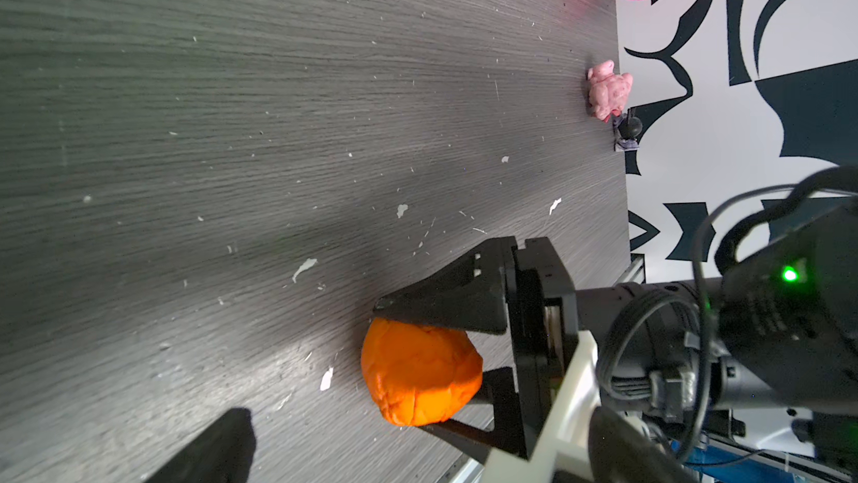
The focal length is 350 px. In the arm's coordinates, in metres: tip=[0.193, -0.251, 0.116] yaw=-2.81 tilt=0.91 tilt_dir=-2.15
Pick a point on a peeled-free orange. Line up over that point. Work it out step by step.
Peeled-free orange: pixel (421, 364)
Where the gripper would land: (261, 351)
Gap right in the picture ≈ 0.055 m
Gap up in the picture ≈ -0.006 m
Picture right, in the arm's axes = (cos(yaw), sin(yaw)) = (cos(-2.81), sin(-2.81)) = (-0.946, -0.326)
Picture up, in the arm's axes = (-sin(yaw), cos(yaw)) = (0.326, -0.946)
Move = gap right × picture right + gap up × picture up = 0.055 × (-0.946, -0.326) + (-0.006) × (0.326, -0.946) = (-0.054, -0.012) m
Goal = tip + move = (0.193, -0.251) + (-0.054, -0.012) = (0.139, -0.263) m
Distance to move = √((-0.054)² + (-0.012)²) = 0.055 m
Lined up before the move (within 0.02 m)? 0.055 ≥ 0.02, so no
